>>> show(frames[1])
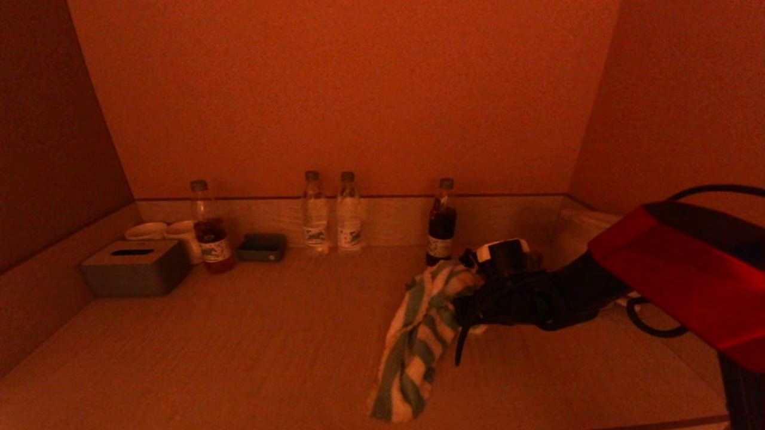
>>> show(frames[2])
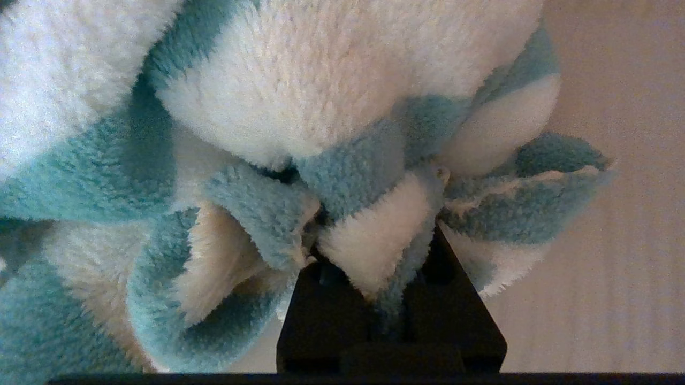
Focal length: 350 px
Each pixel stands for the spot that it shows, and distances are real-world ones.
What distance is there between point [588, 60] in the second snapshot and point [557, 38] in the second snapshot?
approx 15 millimeters
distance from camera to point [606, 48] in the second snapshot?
135 millimeters.
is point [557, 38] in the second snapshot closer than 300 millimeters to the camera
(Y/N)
Y
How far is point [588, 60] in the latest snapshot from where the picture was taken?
Point [588, 60] in the latest snapshot sits about 136 millimeters away.
